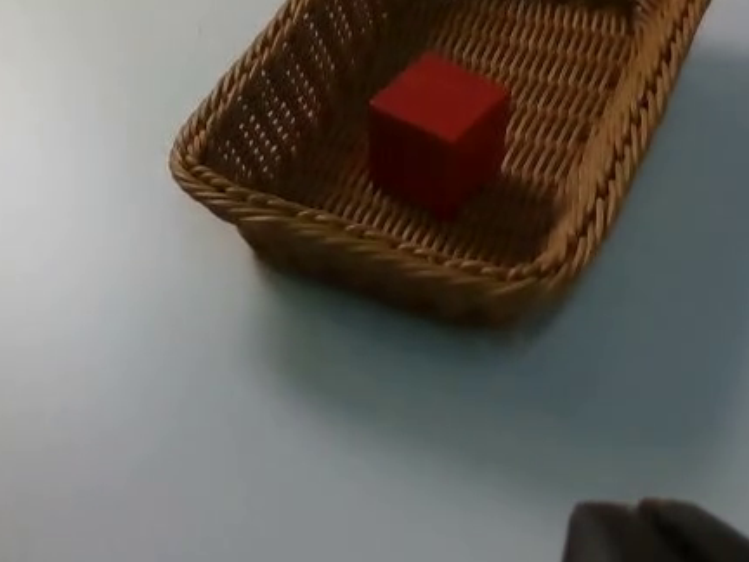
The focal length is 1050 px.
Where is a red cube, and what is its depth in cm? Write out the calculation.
Location: (439, 117)
Endpoints: (405, 200), (465, 71)
Apparent span = √((465 - 405)² + (200 - 71)²) = 142 px
Physical span ≈ 6.9 cm
Distance = focal length × physical span / apparent span = 1050 × 6.9 / 142 = 51.0 cm
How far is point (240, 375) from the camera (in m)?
0.485
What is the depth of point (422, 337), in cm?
49.0
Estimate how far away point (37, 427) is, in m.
0.478
